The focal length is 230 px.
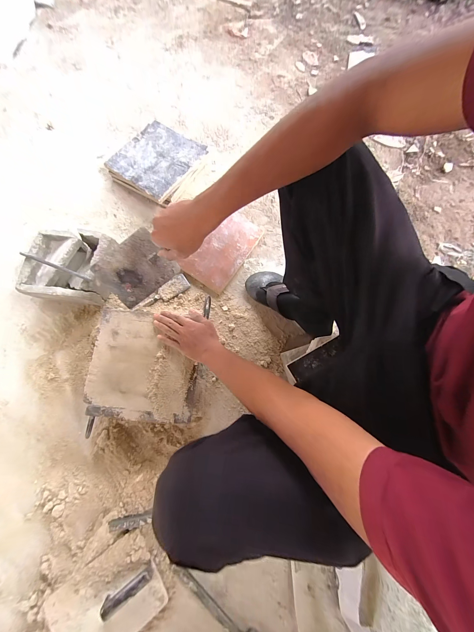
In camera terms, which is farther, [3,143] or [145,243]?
[3,143]

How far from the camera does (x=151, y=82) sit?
2.843 feet

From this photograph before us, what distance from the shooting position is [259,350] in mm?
675

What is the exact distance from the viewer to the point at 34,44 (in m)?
0.89

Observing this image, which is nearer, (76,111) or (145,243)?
(145,243)

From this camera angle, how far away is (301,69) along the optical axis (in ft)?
3.07

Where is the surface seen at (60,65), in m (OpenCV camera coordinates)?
(-0.679, -0.966, 0.881)

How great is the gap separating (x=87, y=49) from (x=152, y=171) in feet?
2.27

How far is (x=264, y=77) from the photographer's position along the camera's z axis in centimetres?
91.3

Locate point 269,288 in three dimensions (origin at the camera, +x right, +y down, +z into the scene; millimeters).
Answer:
(95, -80, 666)

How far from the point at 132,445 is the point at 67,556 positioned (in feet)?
0.92

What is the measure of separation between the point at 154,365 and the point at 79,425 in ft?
0.99

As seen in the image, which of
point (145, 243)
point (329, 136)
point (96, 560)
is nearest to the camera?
point (329, 136)

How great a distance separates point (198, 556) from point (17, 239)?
0.94 meters

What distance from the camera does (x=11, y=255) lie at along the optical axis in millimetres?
729

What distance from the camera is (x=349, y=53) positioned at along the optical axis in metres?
0.96

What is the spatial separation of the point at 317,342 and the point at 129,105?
1059mm

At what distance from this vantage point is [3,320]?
69.5cm

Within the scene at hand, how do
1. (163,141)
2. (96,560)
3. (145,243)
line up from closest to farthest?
(145,243) → (96,560) → (163,141)

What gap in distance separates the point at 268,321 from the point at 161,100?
0.92 m

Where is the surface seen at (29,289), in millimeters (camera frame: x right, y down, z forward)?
(-542, -71, 614)

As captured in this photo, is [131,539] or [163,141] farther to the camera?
[163,141]

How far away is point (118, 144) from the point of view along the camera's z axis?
0.83 m
